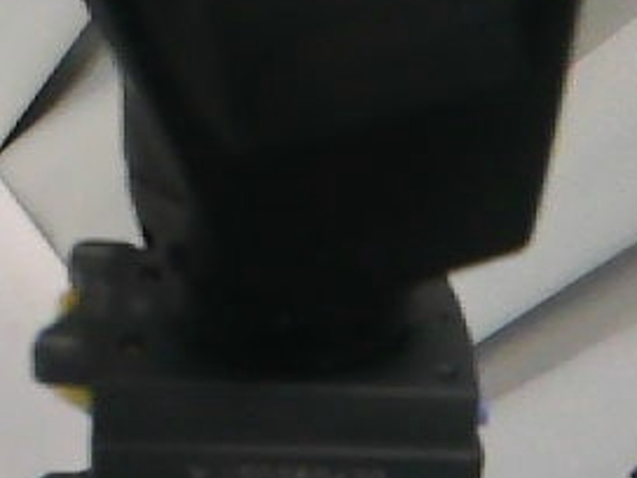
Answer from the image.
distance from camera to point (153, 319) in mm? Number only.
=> 97
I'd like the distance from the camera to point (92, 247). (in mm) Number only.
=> 106
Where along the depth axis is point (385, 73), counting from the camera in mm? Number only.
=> 71
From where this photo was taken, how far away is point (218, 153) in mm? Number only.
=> 74
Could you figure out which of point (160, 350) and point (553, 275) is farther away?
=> point (553, 275)
